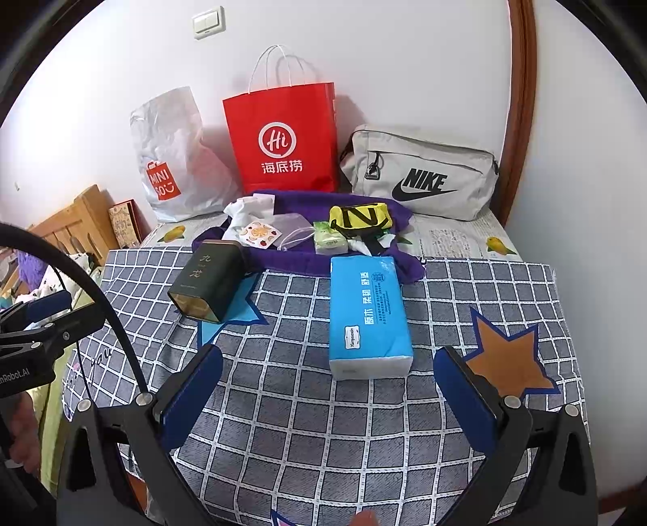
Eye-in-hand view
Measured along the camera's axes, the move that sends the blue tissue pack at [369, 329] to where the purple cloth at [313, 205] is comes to 7.6 centimeters to the left, 21.2 centimeters up and 28.3 centimeters forward.
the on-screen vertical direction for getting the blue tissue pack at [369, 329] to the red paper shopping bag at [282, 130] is up
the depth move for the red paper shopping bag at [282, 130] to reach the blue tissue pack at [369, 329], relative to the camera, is closer
